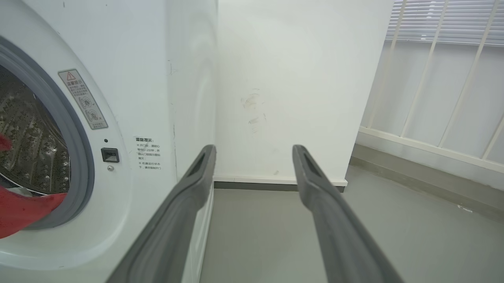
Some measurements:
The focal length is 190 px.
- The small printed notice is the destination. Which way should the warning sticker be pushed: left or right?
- Right.
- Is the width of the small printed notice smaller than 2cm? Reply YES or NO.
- NO.
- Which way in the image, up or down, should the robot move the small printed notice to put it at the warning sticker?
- Up.
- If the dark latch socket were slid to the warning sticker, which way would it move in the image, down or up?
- Up.
